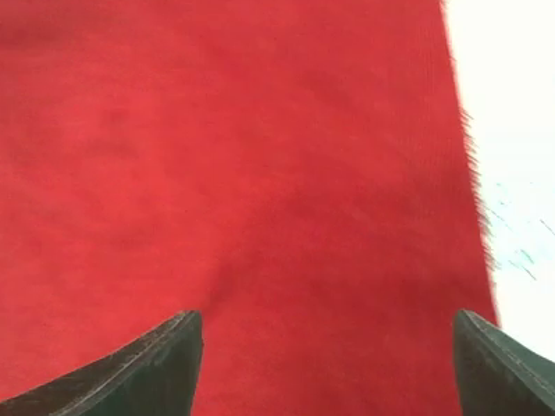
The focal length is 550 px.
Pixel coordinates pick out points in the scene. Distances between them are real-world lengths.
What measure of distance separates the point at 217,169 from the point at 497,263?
11.5 centimetres

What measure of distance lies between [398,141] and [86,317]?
0.161 meters

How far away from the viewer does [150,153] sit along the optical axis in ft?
0.768

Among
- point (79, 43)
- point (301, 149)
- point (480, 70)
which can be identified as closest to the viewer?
point (480, 70)

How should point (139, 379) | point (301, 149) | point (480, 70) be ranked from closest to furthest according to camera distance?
point (139, 379)
point (480, 70)
point (301, 149)

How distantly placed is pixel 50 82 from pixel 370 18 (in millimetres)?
138

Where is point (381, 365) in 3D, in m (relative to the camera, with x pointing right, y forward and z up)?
(0.042, 0.211, -0.063)

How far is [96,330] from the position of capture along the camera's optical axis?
254 millimetres

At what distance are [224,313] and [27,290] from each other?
0.099m

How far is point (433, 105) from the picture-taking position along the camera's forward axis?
0.633 ft

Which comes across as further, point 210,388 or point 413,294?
point 210,388

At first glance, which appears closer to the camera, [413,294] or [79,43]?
[413,294]

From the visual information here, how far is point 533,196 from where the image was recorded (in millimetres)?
188

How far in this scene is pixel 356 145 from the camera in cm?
20.4

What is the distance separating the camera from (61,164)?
0.816 ft

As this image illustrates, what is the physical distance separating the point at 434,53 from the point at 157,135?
0.374 feet

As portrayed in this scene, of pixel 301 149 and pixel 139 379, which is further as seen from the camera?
pixel 301 149

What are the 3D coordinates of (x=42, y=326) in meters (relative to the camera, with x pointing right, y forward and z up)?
(-0.110, 0.263, -0.056)

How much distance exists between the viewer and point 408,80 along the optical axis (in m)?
0.195

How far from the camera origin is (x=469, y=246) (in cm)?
19.4

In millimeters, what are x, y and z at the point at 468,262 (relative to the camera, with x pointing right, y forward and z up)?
(70, 195, -20)

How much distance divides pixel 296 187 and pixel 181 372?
0.102 meters

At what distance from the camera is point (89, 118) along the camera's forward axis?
9.51 inches
